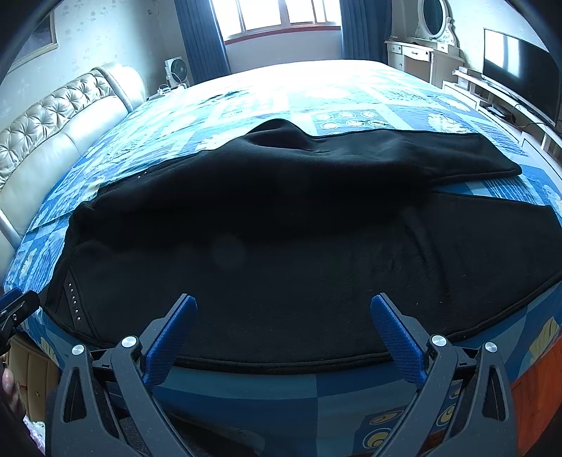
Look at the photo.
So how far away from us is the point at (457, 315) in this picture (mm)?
Close to 116 mm.
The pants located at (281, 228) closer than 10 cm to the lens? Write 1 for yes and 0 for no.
0
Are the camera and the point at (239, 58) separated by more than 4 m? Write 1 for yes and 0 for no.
0
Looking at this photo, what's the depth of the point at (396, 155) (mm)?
206 mm, roughly.
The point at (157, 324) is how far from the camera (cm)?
Maybe 7.8 cm.
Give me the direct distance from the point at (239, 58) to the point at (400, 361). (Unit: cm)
That's roughly 327.9 cm.
